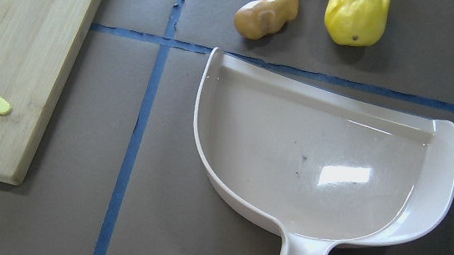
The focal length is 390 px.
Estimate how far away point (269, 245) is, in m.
0.327
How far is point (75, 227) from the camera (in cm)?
32.1
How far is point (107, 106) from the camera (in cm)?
36.2
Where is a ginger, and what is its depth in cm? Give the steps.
Position in the image: (262, 17)
Edge pixels: (238, 10), (298, 10)
Size in pixels = 298 − 238 = 60 px
Actual size ≈ 6.4 cm
Depth = focal length × actual size / size in pixels = 390 × 6.4 / 60 = 41.6 cm
